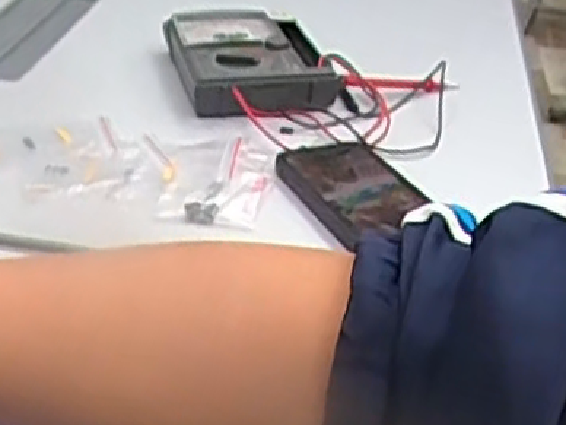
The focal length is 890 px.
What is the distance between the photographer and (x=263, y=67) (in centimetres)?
72.8

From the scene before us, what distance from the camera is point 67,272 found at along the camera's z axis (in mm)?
275

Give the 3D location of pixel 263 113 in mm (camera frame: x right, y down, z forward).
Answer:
(-16, -78, 702)

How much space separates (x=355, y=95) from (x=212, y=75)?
12.0 cm

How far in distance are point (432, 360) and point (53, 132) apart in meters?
0.483

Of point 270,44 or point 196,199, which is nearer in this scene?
point 196,199

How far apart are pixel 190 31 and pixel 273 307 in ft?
1.813

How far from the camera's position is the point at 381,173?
25.06 inches

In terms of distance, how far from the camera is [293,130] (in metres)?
0.698

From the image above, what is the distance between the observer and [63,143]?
66.4 centimetres

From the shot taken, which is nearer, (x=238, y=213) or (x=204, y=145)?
(x=238, y=213)

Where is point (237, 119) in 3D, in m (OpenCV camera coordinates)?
(-0.036, -0.073, 0.693)

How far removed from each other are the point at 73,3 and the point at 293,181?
0.408 meters

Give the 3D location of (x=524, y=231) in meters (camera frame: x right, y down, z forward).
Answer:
(0.066, 0.005, 0.250)

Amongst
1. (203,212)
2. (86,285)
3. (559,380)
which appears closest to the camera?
(559,380)

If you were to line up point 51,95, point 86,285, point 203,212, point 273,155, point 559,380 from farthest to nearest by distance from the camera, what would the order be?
point 51,95 > point 273,155 > point 203,212 > point 86,285 > point 559,380

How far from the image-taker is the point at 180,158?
2.164ft

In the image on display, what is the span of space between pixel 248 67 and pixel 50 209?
217mm

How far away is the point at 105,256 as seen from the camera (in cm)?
27.6

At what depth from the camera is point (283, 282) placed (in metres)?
0.274

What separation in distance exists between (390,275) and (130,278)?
0.079 meters

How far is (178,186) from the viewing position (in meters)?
0.622

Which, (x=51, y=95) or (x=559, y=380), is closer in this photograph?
(x=559, y=380)
